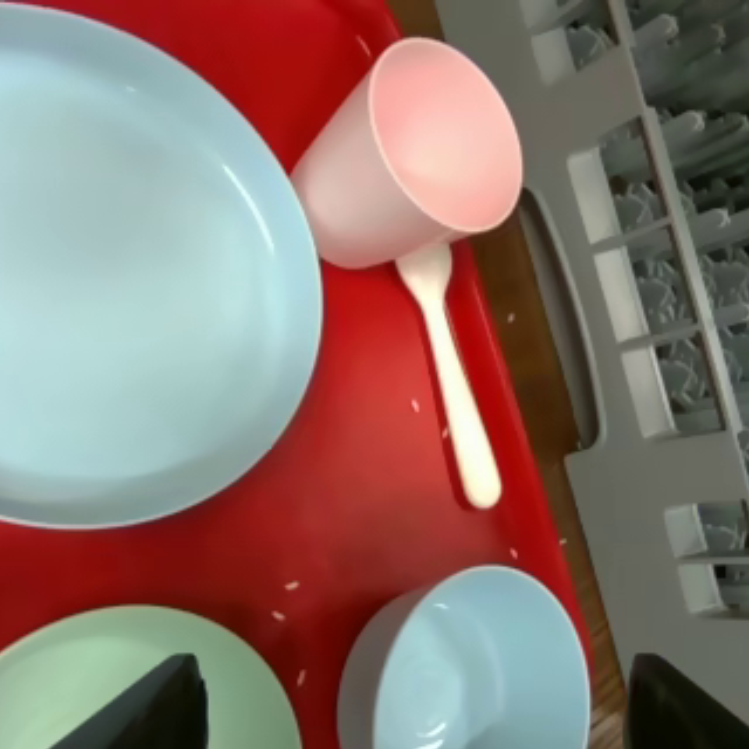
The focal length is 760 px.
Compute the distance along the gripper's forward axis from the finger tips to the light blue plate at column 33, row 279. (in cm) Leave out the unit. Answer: 19.2
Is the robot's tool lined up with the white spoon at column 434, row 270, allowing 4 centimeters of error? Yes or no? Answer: Yes.
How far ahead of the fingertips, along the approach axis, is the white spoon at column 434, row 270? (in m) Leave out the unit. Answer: 0.301
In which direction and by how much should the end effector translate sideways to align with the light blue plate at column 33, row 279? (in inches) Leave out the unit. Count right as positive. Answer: -5.4
